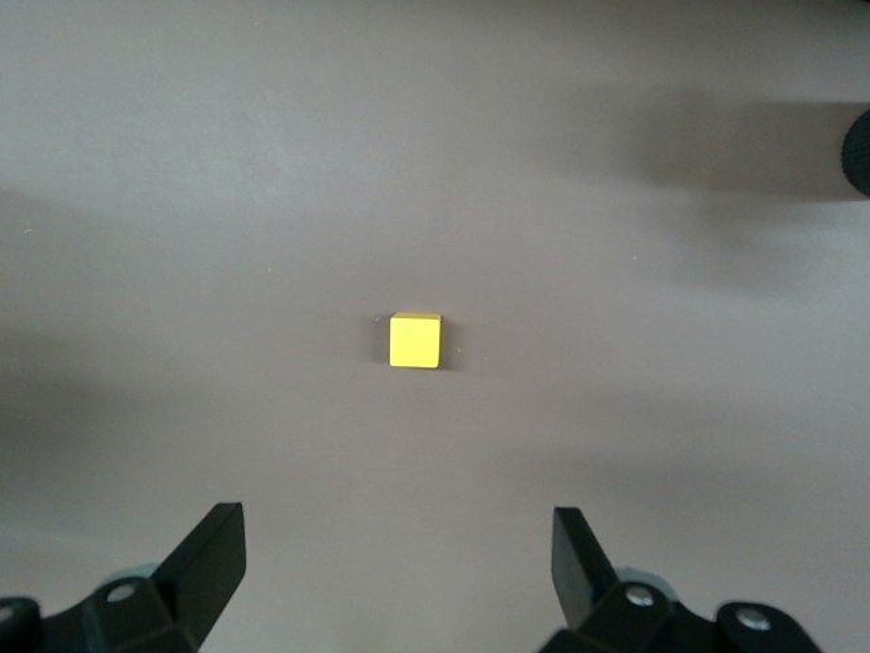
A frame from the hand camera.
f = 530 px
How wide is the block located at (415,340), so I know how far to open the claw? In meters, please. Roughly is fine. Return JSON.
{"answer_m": 0.06}

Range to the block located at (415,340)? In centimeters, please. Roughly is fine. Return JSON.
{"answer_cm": 56}

